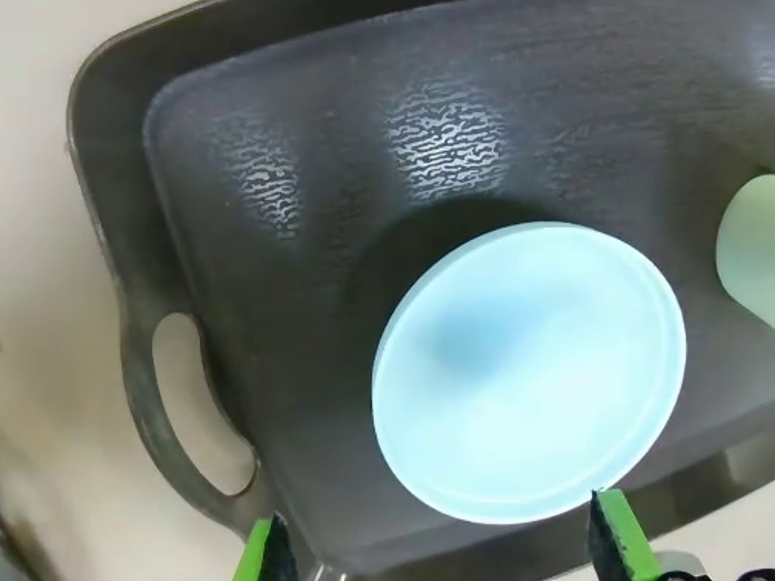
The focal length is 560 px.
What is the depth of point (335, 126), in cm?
19.3
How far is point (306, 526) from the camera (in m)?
0.258
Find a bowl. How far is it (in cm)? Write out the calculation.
Pixel: (529, 371)
Endpoints: (385, 458), (670, 284)
Size in pixels = sqrt((670 - 385)^2 + (458 - 284)^2) = 334 px
Actual size: about 11.2 cm
Depth = focal length * actual size / size in pixels = 560 * 11.2 / 334 = 18.8 cm
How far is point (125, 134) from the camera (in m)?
0.174
